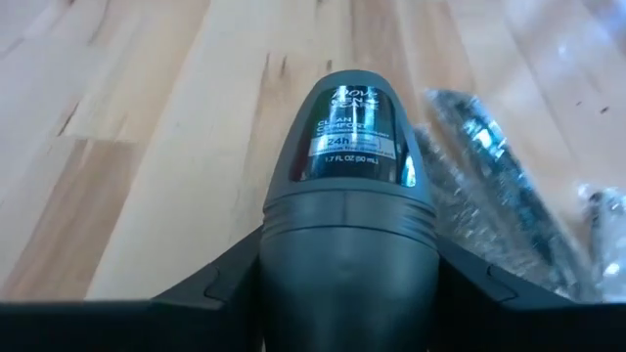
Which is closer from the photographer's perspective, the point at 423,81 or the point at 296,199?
the point at 296,199

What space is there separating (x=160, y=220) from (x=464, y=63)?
20.2 centimetres

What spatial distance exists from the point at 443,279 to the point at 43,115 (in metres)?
0.177

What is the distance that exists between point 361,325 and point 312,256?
0.62 inches

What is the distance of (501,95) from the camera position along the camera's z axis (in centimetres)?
19.4

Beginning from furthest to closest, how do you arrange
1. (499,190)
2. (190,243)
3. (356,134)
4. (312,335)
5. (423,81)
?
(423,81), (499,190), (190,243), (356,134), (312,335)

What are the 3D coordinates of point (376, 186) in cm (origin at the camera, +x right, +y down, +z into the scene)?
(1.4, 0.2, 7.3)

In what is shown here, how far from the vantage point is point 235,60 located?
0.590 ft

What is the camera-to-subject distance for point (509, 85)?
20.0 cm

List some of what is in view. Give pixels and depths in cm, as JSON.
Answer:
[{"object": "grey deodorant", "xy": [349, 186], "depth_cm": 7.2}]

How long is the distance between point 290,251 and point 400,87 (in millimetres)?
148

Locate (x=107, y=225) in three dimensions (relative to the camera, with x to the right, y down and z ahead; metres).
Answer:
(-0.079, 0.018, 0.120)

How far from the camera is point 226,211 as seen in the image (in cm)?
12.9

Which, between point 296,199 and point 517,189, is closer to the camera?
point 296,199

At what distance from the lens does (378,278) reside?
0.207 feet

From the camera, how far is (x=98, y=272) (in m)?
0.110

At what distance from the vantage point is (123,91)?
157 millimetres

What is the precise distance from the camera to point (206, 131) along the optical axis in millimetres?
150
